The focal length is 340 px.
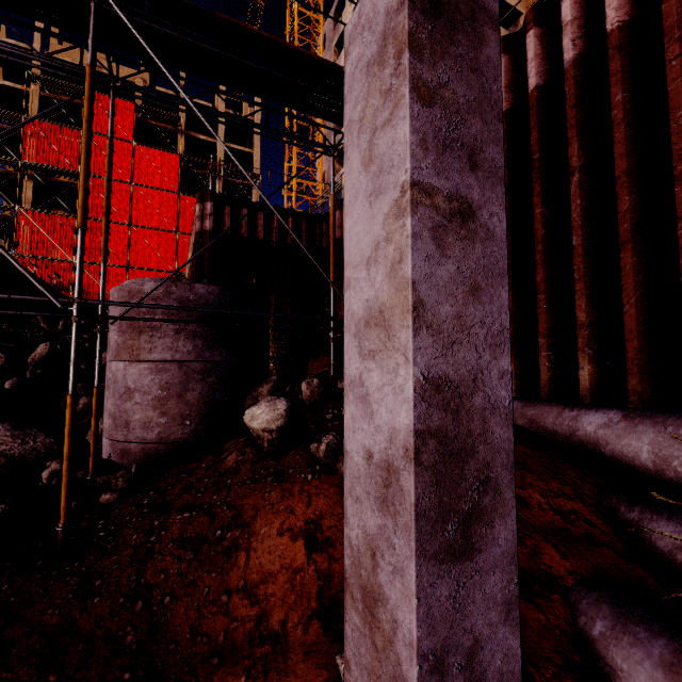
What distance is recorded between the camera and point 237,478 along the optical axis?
4.53 m

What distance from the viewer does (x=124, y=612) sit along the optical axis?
3.02m

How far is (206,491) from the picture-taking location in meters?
4.46

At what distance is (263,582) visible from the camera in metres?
3.06

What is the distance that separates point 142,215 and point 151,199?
187cm

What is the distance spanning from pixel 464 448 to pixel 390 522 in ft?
1.49

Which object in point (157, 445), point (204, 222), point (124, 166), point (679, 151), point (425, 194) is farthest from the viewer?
point (124, 166)

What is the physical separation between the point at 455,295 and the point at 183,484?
191 inches

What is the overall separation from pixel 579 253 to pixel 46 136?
41.4 meters

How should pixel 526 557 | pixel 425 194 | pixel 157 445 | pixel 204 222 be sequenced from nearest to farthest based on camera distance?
1. pixel 425 194
2. pixel 526 557
3. pixel 157 445
4. pixel 204 222

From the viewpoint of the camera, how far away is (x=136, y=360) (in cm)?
652

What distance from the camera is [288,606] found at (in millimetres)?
2816

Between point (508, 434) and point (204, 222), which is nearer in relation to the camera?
point (508, 434)

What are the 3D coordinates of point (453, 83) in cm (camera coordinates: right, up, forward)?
(53, 120, 160)

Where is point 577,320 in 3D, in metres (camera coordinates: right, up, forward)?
(2.96, 0.26, 4.27)

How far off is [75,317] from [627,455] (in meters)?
5.96

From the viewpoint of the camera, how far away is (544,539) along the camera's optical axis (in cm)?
259

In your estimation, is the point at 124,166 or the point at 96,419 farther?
the point at 124,166

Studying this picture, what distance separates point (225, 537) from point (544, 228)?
552 cm

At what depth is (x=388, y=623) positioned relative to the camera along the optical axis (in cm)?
147

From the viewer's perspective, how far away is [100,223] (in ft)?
101

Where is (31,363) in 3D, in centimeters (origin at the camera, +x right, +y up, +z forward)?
(-1126, -83, 1241)

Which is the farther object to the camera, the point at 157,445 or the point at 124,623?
the point at 157,445
